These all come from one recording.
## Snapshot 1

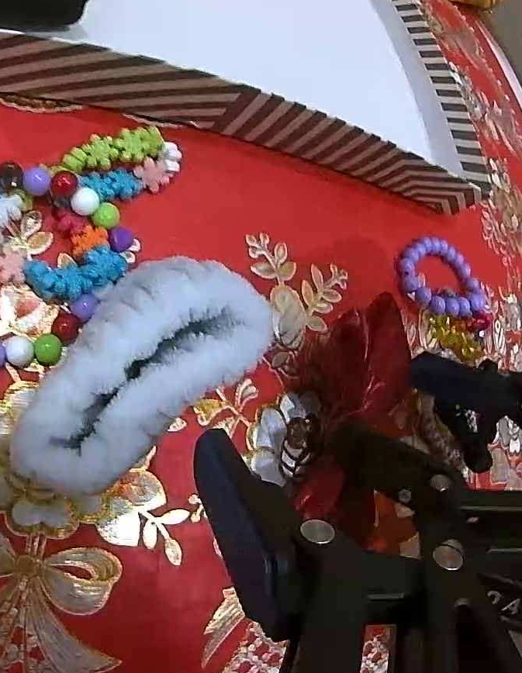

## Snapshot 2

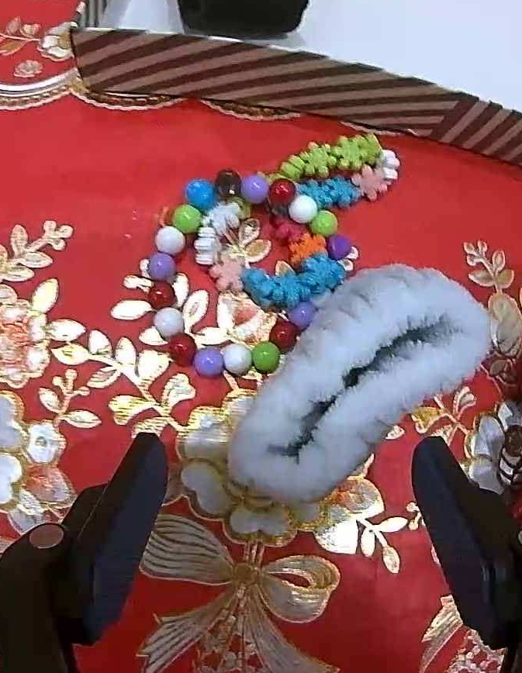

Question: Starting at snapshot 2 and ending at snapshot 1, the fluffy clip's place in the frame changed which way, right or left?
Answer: left

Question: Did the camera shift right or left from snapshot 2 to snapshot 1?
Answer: right

